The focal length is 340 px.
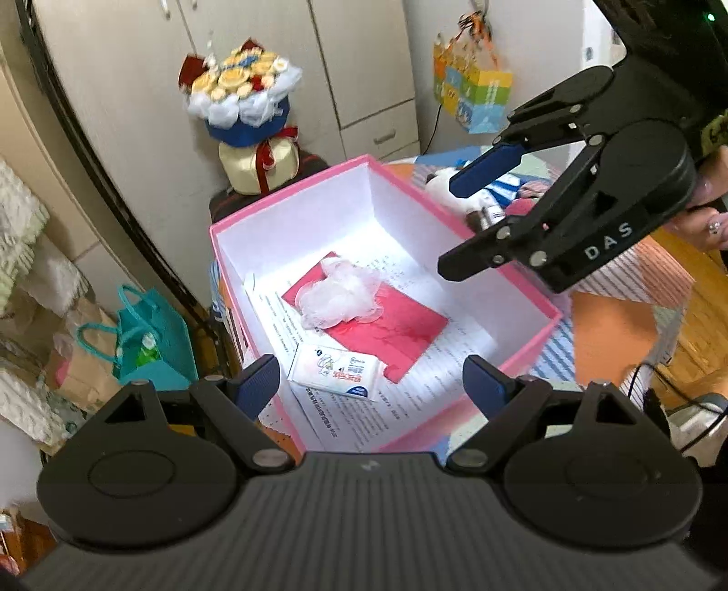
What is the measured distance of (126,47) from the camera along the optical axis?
51.4 cm

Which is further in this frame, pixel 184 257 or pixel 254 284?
pixel 184 257

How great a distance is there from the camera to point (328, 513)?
0.04 meters

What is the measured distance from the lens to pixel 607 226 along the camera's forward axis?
0.09 meters

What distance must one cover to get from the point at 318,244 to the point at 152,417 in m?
0.38

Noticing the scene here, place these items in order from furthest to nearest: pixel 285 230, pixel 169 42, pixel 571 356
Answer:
pixel 169 42
pixel 285 230
pixel 571 356

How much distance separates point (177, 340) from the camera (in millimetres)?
888

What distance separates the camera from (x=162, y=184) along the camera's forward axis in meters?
0.80

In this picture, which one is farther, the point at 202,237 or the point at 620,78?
the point at 202,237

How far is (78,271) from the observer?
2.683 feet

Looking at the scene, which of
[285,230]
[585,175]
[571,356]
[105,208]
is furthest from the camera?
[105,208]

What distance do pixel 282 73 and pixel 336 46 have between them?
368 mm

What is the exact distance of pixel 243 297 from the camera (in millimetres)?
349

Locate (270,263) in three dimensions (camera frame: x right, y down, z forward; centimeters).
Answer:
(-12.0, -2.0, 41.1)

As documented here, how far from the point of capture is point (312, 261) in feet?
1.41

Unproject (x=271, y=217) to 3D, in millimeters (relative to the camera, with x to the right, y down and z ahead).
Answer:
(-108, -71, 369)

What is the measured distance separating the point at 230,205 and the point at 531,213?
2.733ft

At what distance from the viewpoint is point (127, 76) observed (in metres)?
0.56

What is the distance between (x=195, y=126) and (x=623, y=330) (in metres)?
1.00

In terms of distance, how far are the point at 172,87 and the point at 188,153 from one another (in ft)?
0.65

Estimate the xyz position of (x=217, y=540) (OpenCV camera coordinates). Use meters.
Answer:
(-0.022, 0.038, 0.035)

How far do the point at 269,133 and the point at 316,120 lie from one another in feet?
1.13

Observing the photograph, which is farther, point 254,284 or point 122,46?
point 122,46
